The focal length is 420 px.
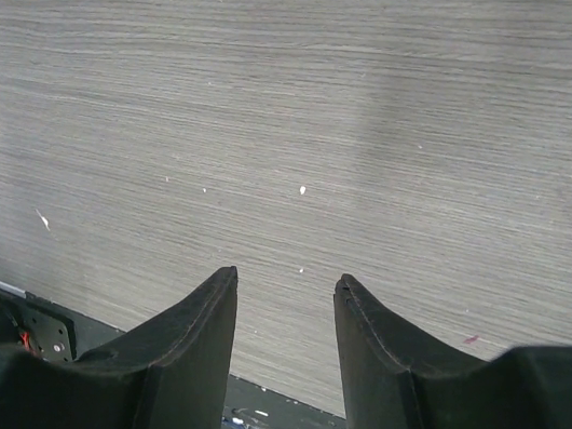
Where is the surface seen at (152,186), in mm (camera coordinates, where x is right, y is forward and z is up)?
(-107, 342, 22)

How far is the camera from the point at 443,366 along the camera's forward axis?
0.224 feet

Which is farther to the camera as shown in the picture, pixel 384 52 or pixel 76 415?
pixel 384 52

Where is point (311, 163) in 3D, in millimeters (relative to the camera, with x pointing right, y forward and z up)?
(17, 280, 33)

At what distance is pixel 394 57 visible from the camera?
0.782 feet

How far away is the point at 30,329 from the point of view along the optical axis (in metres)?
0.474

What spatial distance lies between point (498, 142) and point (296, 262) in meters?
0.154

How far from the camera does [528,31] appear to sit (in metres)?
0.209

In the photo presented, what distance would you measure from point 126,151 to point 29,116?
0.107 m

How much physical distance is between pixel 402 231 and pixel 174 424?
222 millimetres

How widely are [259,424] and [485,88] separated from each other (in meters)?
0.337

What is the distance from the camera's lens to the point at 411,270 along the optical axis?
27.6 centimetres

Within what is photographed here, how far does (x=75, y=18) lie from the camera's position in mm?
318

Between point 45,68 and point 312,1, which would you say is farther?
point 45,68

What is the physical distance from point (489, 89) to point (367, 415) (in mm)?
199

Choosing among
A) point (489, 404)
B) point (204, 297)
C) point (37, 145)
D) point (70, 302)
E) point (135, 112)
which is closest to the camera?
point (489, 404)

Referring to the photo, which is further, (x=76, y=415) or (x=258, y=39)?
(x=258, y=39)

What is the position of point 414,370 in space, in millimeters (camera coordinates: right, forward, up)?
(20, 64, -24)

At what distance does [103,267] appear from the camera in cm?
40.2

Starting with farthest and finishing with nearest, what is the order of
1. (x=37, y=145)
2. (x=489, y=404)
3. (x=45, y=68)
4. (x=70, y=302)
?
(x=70, y=302), (x=37, y=145), (x=45, y=68), (x=489, y=404)

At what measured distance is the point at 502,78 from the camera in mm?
220

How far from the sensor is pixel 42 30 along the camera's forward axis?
0.334 metres

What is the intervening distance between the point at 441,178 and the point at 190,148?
178 millimetres
